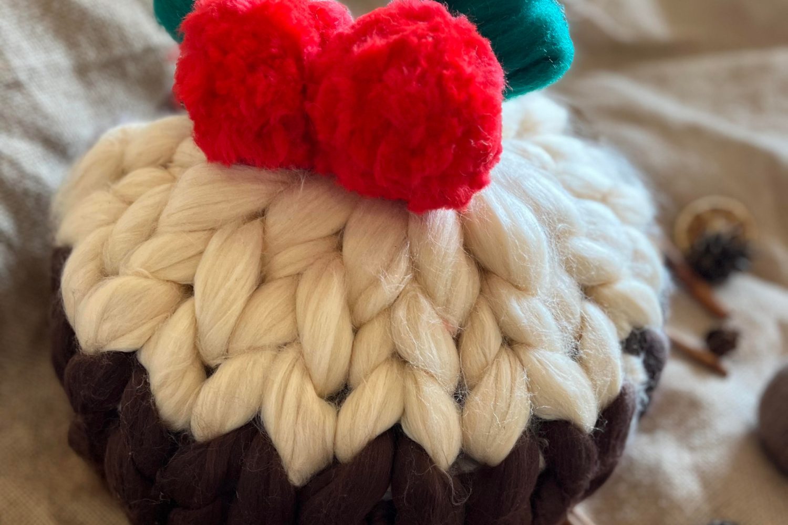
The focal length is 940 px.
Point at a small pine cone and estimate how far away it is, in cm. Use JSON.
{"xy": [718, 256], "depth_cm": 58.0}
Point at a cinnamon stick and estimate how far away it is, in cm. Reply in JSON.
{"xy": [693, 281], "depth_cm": 58.7}
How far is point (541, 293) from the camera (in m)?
0.38
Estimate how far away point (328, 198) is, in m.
0.38
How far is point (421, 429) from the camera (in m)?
0.36
